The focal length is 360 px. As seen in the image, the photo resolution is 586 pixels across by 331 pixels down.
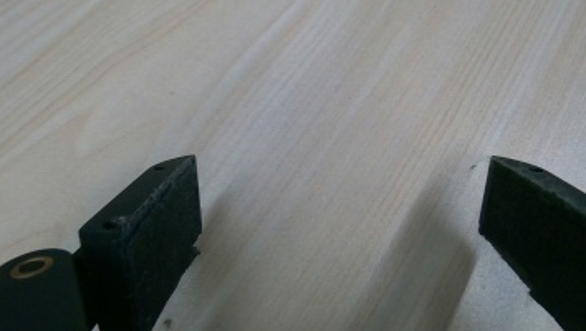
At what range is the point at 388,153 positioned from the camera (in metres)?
0.117

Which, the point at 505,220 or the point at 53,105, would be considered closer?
the point at 505,220

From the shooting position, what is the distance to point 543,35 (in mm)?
133

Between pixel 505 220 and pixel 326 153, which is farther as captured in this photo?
pixel 326 153

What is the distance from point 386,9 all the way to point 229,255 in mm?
108

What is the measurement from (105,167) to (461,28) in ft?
0.449

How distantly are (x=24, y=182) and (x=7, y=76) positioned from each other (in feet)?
0.137

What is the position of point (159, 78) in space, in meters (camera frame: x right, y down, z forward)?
(-0.047, -0.031, 0.127)

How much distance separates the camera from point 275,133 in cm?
12.0

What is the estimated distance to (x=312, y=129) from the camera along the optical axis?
0.120 m

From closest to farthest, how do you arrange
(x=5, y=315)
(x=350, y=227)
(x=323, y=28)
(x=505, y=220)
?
1. (x=5, y=315)
2. (x=505, y=220)
3. (x=350, y=227)
4. (x=323, y=28)

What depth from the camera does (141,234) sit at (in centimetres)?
6.8

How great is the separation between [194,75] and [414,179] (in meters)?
0.083

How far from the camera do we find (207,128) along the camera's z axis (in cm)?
12.1

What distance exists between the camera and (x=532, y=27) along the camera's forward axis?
0.441ft

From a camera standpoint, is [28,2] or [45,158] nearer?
[45,158]

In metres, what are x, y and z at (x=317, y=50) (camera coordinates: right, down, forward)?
(0.009, -0.042, 0.131)

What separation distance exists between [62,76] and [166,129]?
44 mm

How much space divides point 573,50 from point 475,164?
2.61 inches

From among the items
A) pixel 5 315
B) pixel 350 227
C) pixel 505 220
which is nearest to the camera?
pixel 5 315

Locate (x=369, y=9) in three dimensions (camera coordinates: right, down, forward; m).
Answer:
(0.030, -0.062, 0.138)

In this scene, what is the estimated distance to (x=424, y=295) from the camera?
0.334 feet

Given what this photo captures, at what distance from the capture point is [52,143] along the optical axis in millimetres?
119
